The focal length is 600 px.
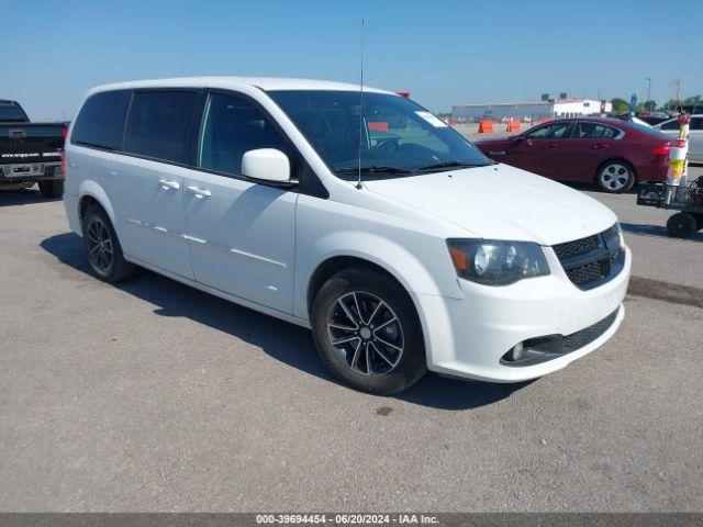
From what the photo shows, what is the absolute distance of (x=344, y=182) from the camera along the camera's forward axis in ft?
11.7

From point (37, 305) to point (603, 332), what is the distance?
4.62 meters

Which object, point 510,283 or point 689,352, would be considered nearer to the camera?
point 510,283

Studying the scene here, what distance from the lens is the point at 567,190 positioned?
4.21 metres

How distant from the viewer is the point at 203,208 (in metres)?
4.36

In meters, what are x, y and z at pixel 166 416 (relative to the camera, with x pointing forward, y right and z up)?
(3.40, -1.04, -0.86)

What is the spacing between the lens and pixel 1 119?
12492 millimetres

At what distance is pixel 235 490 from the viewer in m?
2.76

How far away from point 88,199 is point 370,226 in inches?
143

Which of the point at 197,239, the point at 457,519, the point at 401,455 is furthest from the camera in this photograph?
the point at 197,239

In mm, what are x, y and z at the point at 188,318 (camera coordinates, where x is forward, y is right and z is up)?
(4930, -1336, -454)

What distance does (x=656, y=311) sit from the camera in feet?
16.4

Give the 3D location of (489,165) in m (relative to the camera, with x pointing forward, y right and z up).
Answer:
(4.57, 1.05, 0.75)

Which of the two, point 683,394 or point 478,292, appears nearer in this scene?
point 478,292

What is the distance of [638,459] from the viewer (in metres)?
2.96

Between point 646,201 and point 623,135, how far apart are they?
391 centimetres

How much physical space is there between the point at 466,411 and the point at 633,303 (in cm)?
253

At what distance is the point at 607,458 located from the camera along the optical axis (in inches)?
117

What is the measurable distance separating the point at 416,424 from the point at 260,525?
42.8 inches

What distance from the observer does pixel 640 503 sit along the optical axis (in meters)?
2.65

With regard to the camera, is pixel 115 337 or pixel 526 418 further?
pixel 115 337

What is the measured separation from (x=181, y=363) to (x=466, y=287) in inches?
81.9

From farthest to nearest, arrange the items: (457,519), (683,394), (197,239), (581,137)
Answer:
1. (581,137)
2. (197,239)
3. (683,394)
4. (457,519)
